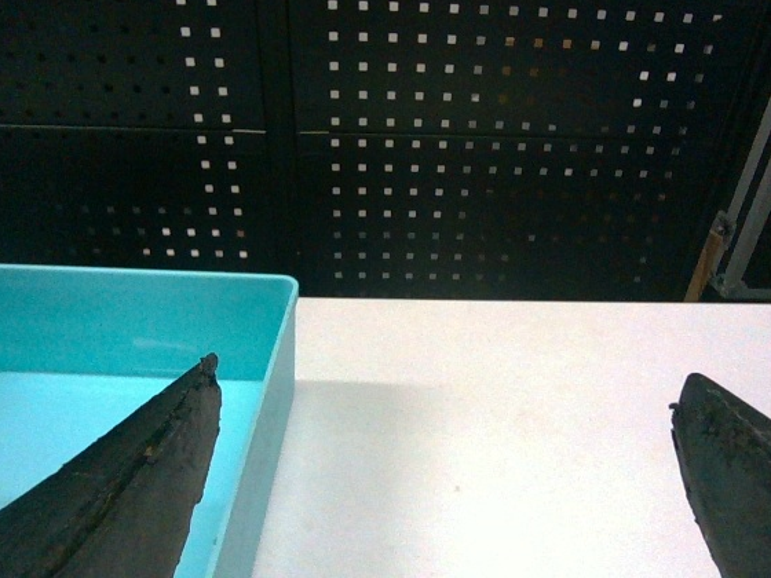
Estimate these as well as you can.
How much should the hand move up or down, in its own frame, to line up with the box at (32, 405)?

23.5 centimetres down.

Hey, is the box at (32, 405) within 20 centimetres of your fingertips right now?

No.

